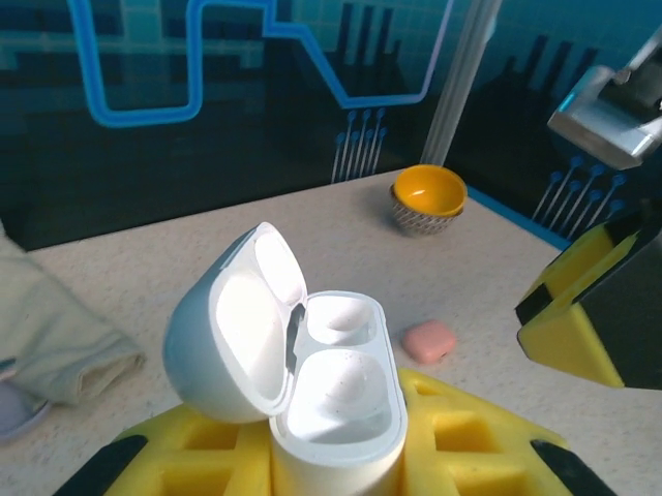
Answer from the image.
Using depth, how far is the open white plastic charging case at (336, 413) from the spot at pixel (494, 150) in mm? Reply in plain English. That's roughly 849 millimetres.
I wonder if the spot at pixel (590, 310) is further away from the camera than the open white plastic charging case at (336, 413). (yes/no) Yes.
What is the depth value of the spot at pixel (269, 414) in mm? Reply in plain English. That's 57 millimetres.
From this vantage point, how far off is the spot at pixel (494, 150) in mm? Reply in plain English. About 815 millimetres.
